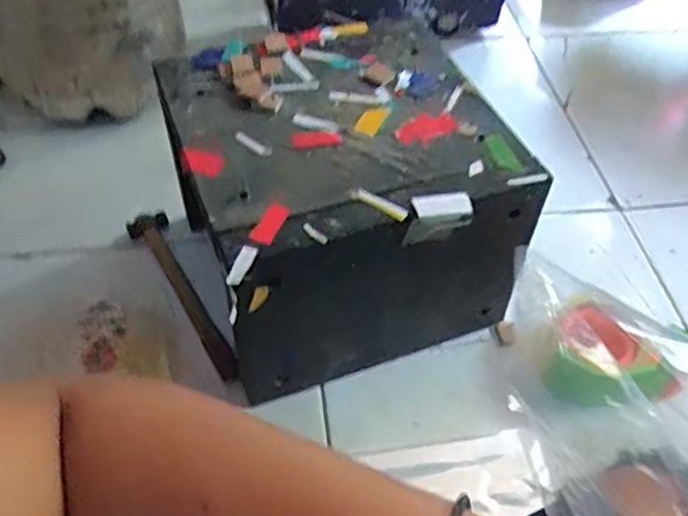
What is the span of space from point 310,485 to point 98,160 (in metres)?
0.71

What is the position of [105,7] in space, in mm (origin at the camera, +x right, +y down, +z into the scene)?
(-298, -313, 830)

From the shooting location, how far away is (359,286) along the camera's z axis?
0.55m

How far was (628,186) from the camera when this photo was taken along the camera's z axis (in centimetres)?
83.9

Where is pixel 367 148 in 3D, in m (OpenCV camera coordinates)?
(0.020, -0.095, 0.562)

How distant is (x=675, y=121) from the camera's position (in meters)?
0.93

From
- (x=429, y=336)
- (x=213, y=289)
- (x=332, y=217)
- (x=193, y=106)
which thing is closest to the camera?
(x=332, y=217)

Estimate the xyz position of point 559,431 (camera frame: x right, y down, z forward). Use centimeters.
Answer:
(21.1, 17.0, 62.6)

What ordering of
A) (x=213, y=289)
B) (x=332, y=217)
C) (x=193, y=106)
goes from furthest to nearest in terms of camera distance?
(x=213, y=289) > (x=193, y=106) > (x=332, y=217)

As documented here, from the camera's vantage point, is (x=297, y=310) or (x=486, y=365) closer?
(x=297, y=310)

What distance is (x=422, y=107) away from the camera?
0.60 meters

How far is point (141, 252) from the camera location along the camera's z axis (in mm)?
736

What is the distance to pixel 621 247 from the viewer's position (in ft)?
2.54

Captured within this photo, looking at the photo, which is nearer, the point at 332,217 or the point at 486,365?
the point at 332,217

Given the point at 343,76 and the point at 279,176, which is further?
the point at 343,76

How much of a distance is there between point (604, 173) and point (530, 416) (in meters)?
0.38

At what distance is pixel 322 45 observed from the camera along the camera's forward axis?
2.160ft

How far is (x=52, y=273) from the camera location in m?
0.74

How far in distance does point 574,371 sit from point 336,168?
31.1 centimetres

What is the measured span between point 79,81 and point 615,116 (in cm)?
74.0

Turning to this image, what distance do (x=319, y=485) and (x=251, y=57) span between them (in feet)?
1.61

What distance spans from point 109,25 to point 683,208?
0.76m

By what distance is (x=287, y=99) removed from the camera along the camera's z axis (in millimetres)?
603
